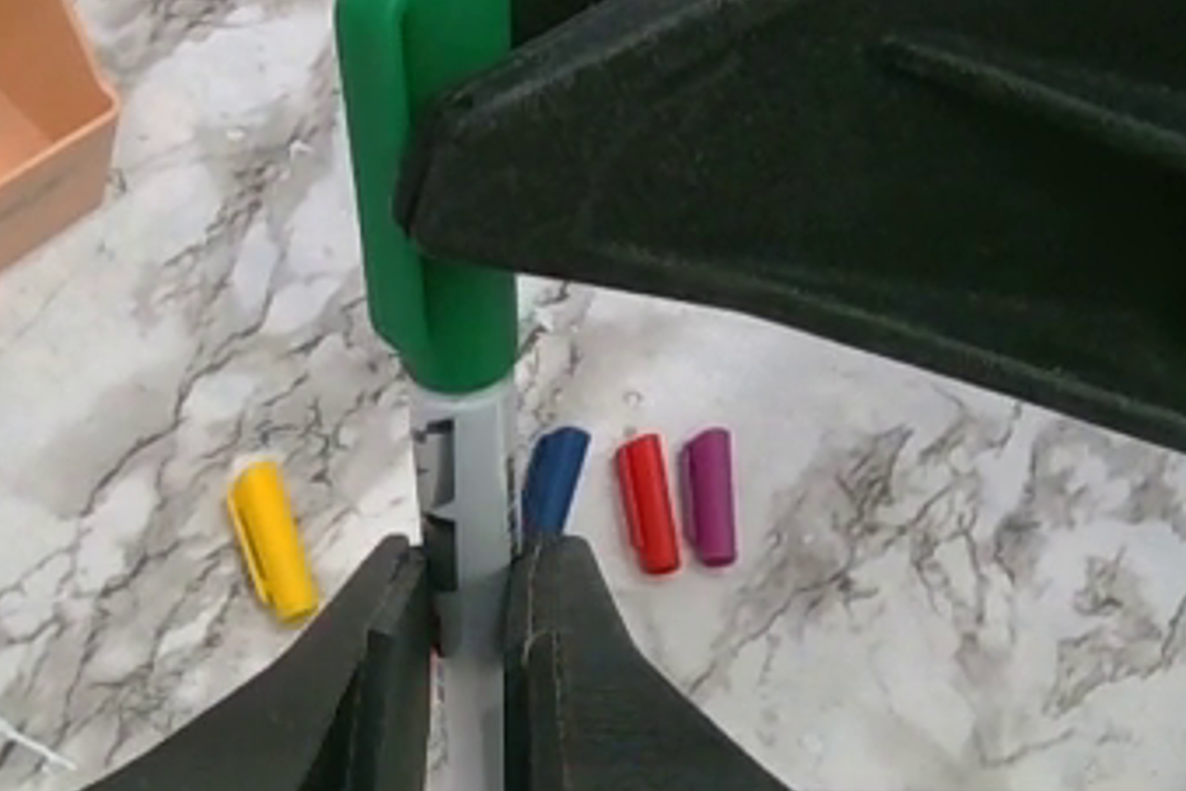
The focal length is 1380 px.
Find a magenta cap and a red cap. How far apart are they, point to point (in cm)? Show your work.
Magenta cap: pixel (711, 516), depth ≈ 40.3 cm
Red cap: pixel (641, 467), depth ≈ 40.1 cm
Difference across the image ≈ 2.5 cm
Depth difference = 40.3 - 40.1 = 0.2 cm
Distance = √(difference across the image² + depth difference²) = √(2.5² + 0.2²) = 2.5 cm
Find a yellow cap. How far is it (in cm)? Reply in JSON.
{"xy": [260, 516], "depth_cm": 35.3}
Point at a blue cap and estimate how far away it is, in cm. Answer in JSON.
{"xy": [554, 467], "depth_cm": 39.2}
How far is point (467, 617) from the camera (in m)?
0.14
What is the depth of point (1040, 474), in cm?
47.0
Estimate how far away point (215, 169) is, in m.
0.41
